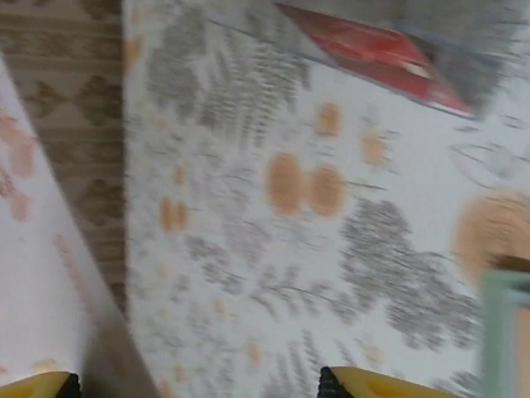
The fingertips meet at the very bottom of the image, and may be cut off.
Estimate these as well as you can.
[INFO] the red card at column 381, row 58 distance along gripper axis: 13.5 cm
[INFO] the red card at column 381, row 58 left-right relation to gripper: right
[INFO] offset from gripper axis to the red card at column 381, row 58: right: 7.6 cm, up: 4.0 cm
